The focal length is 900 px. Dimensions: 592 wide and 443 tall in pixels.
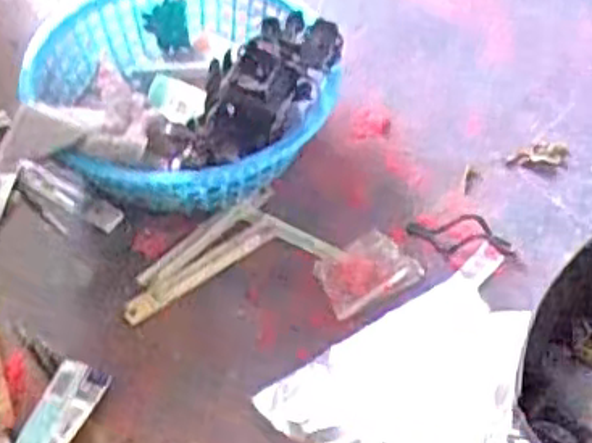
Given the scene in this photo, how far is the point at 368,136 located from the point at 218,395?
0.33 m

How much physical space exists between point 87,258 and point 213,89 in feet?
0.70

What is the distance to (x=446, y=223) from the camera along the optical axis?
93.6 cm

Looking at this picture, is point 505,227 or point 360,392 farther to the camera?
point 505,227

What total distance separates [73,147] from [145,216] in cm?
12.9

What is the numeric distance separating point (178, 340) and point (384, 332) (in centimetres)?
19.9

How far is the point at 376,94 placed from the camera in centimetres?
133.6

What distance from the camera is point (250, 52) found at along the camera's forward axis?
94.2cm

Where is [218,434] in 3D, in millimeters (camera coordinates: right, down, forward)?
(-68, 188, 802)

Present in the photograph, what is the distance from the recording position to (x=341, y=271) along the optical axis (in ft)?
2.94

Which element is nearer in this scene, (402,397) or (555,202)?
(402,397)

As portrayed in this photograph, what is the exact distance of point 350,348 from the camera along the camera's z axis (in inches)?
32.26

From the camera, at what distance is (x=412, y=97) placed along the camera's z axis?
4.128ft

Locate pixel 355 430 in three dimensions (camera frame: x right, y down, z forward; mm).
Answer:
(50, 177, 761)

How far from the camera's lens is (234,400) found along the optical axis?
84.1cm

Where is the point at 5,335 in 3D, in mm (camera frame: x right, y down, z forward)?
(-276, 109, 868)

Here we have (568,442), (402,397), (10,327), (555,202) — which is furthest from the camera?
(555,202)

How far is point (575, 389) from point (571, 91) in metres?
0.47

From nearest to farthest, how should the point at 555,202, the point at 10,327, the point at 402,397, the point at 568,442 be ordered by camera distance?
the point at 568,442 < the point at 402,397 < the point at 10,327 < the point at 555,202

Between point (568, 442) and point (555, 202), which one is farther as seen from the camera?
point (555, 202)

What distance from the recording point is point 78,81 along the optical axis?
1.00 meters

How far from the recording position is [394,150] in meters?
0.99

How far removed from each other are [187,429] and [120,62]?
46.5cm
